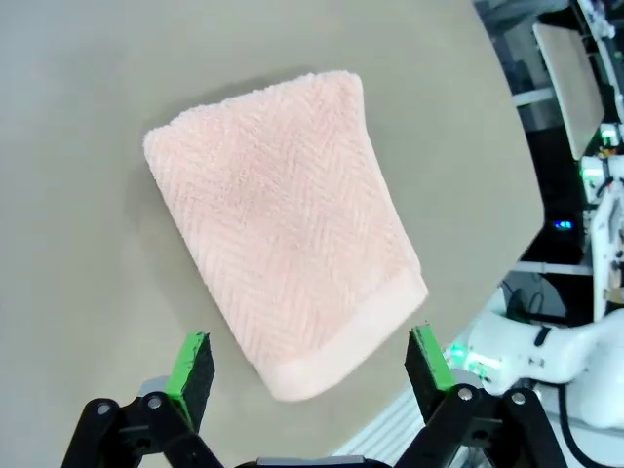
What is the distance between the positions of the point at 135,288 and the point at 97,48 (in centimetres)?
21.7

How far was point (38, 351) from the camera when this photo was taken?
0.712ft

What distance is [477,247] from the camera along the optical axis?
0.512 meters

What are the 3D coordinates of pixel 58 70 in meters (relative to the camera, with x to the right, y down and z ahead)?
(-0.218, -0.146, 0.224)

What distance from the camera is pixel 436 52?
479mm

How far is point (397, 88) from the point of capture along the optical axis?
427 mm

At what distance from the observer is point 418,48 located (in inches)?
17.99

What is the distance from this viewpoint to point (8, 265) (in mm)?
207

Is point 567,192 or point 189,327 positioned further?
point 567,192

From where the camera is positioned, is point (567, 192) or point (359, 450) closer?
point (359, 450)

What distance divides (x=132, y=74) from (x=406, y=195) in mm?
335

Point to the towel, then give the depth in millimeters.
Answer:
[283,223], 272 millimeters

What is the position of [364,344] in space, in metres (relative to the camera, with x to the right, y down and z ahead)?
(0.048, 0.095, 0.308)

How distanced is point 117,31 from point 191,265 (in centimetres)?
22.9

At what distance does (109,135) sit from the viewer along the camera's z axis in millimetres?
254

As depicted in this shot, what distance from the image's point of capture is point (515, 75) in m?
1.759

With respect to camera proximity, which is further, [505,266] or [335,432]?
[505,266]

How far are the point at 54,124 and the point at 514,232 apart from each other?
27.37 inches
